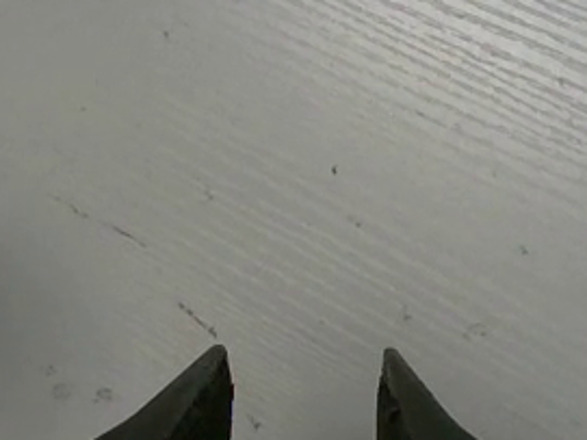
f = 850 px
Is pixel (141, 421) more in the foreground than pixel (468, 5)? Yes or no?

Yes

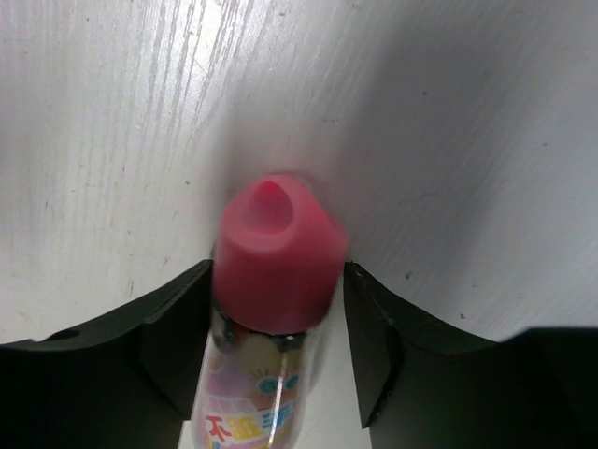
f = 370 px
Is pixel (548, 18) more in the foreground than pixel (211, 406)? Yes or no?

Yes

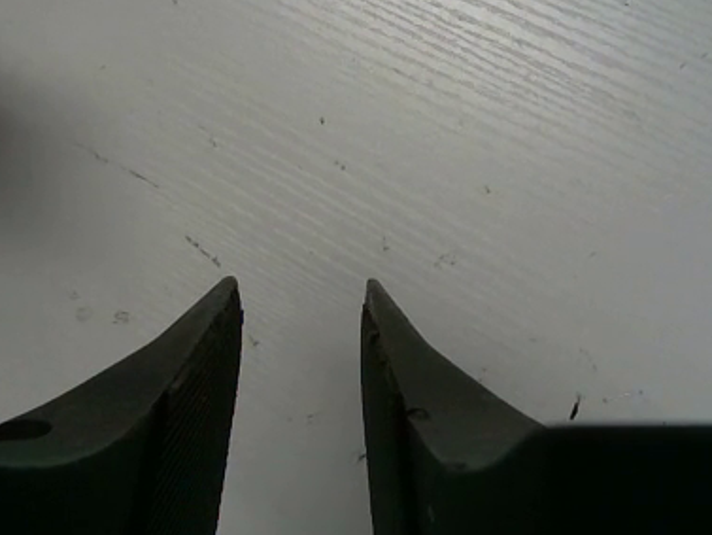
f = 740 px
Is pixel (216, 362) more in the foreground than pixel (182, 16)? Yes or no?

Yes

